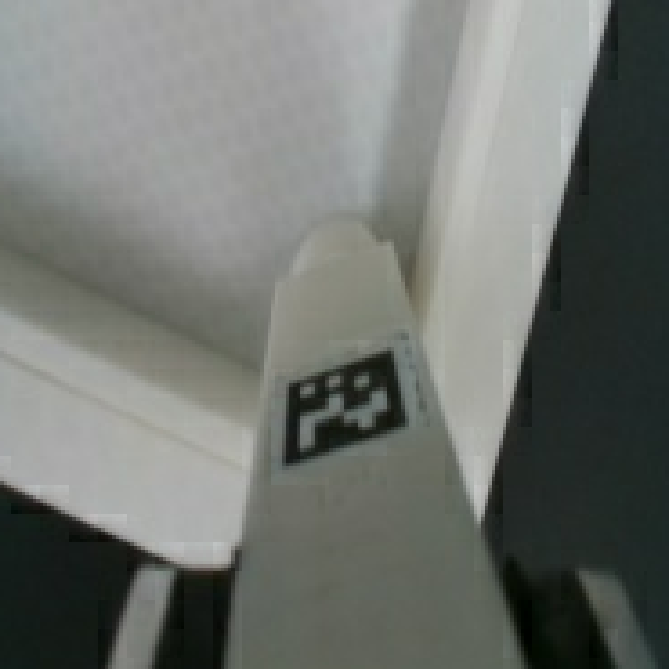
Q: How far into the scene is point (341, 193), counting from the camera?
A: The depth is 17.0 centimeters.
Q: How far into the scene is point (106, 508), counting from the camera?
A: The depth is 15.8 centimeters.
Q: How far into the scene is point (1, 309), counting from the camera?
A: The depth is 15.2 centimeters.
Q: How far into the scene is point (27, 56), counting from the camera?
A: The depth is 16.0 centimeters.
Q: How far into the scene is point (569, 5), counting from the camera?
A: The depth is 13.8 centimeters.
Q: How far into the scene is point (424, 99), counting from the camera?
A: The depth is 16.6 centimeters.
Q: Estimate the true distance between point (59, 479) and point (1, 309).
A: About 3.0 centimeters apart.
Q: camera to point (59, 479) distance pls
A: It's 15.5 centimeters away.
